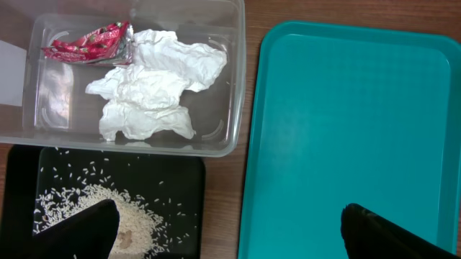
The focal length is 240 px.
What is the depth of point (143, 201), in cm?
34.5
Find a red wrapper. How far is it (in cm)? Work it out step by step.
Pixel: (101, 49)
Edges: (42, 48), (130, 42)
Apparent size = sqrt((130 - 42)^2 + (48 - 42)^2) = 88 px
Actual size: about 12.6 cm
Distance from the camera = focal length * actual size / apparent size = 240 * 12.6 / 88 = 34.4 cm
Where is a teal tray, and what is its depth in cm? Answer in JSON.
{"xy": [356, 139], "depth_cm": 34.9}
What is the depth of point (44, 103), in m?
0.345
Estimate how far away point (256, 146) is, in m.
0.347
